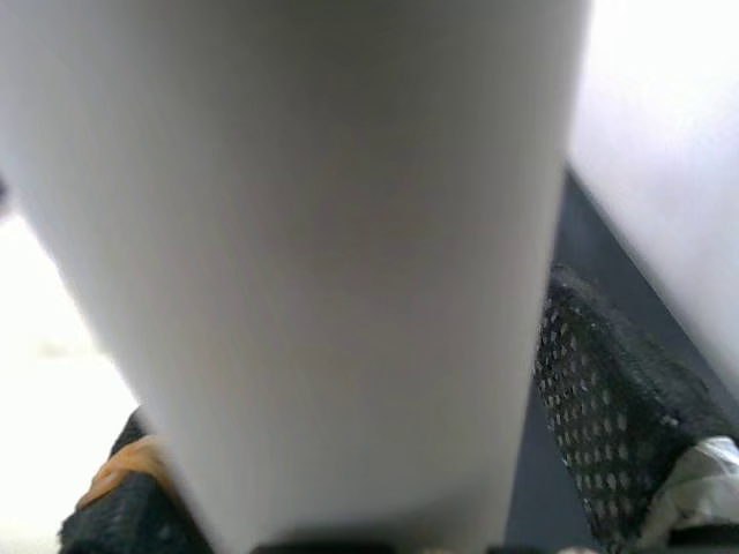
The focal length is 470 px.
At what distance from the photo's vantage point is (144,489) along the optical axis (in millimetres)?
67

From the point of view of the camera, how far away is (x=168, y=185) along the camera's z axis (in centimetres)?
6.2

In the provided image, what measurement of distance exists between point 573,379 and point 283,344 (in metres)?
0.043

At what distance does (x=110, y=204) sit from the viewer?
0.219 feet

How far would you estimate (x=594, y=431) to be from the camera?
0.065 meters

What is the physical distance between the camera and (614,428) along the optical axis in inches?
2.39

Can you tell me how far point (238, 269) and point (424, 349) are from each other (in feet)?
0.087

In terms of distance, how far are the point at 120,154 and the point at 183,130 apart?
0.038ft

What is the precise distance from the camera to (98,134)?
0.214ft

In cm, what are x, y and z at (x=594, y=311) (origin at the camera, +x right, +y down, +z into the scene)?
(3.4, 0.6, 7.1)

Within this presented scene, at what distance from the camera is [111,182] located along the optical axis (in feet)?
0.217

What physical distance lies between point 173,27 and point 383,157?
0.106 ft

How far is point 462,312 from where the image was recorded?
0.060m

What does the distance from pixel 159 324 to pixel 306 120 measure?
1.38 inches

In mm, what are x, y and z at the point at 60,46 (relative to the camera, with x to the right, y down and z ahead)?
(-41, -30, 62)

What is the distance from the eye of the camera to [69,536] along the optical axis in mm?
64

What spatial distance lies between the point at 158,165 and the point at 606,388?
66mm

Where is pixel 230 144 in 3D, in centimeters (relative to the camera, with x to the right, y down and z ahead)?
(-1.7, -1.5, 5.7)
